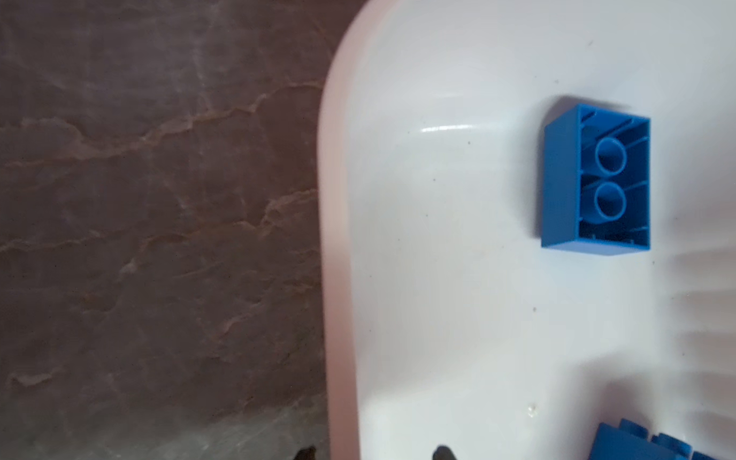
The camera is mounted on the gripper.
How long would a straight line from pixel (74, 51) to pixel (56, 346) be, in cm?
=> 9.7 centimetres
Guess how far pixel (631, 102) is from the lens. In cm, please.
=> 13.9 centimetres
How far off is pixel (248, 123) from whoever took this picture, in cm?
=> 14.1 centimetres
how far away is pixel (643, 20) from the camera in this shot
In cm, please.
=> 10.9 centimetres
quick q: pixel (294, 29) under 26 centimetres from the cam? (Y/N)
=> Y
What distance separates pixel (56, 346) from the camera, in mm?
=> 119 millimetres
